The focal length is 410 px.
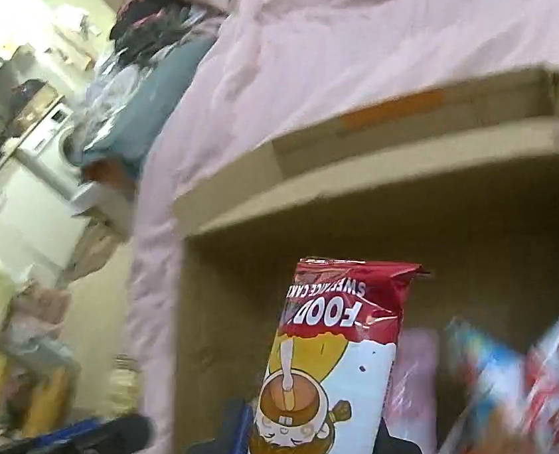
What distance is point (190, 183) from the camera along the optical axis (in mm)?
542

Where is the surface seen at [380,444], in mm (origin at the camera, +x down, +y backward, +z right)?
(50, -84, 23)

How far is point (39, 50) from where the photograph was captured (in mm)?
2427

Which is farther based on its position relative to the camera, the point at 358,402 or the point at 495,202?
the point at 495,202

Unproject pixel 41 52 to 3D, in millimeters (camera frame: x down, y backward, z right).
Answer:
(-1361, -2438, -1715)

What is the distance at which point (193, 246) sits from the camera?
286mm

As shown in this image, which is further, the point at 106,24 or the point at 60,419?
the point at 106,24

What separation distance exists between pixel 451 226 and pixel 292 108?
390 mm

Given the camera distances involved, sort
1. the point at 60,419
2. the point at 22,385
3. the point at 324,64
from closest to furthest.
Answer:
the point at 324,64 < the point at 60,419 < the point at 22,385

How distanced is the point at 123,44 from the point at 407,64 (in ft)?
2.26

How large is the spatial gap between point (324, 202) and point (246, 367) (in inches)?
5.35

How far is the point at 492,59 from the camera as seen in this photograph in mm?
437

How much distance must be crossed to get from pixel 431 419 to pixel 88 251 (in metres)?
2.57

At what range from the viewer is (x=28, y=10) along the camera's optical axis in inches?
89.93

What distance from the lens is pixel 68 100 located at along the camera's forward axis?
266.5cm

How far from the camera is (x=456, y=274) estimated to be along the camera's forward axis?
0.841 ft

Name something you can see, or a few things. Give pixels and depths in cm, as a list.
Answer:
- red-and-white snack packet (328,395): 8.6 cm

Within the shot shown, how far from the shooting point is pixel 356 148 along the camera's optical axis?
1.182 feet
